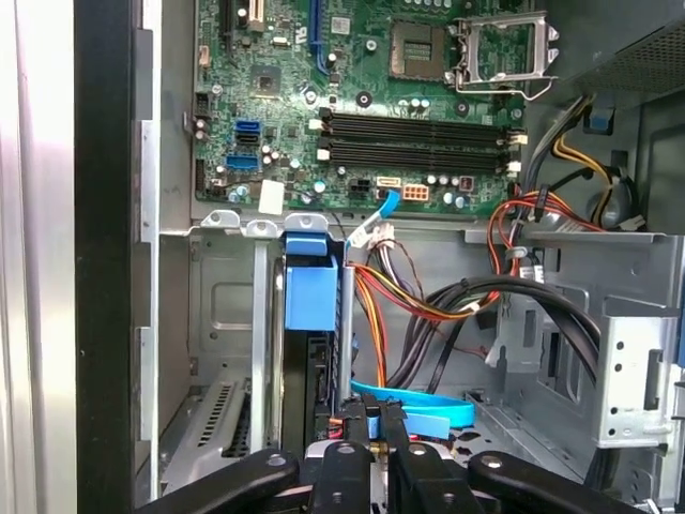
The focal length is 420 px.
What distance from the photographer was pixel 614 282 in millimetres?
230

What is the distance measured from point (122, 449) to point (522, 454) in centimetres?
21.9

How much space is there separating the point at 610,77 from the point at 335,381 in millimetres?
273

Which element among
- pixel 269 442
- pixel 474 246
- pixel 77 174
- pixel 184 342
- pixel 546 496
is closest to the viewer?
pixel 546 496

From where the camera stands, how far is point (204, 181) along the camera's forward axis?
1.005 feet

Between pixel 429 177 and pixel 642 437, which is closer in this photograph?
pixel 642 437

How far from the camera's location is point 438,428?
0.168 metres

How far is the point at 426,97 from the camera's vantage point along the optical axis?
0.318 meters

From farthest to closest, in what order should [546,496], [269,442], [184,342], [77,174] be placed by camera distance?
[184,342], [269,442], [77,174], [546,496]

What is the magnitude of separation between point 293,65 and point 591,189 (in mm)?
259

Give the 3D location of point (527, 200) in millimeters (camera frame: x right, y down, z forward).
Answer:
(131, -44, 299)

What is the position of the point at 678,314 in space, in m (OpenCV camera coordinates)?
(0.154, 0.024, 0.192)

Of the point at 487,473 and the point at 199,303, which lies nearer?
the point at 487,473

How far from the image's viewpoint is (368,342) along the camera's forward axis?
34.0cm

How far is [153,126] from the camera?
0.154m

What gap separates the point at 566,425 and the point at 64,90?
415 mm

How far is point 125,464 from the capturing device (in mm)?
157

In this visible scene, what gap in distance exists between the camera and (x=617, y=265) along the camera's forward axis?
0.229 metres

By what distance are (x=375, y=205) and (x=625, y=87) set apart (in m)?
0.196

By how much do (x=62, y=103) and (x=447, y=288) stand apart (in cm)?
30.8

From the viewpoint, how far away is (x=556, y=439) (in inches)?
10.91

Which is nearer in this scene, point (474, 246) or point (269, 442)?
point (269, 442)

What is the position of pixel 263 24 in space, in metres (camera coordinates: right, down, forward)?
(-0.056, -0.170, 0.301)
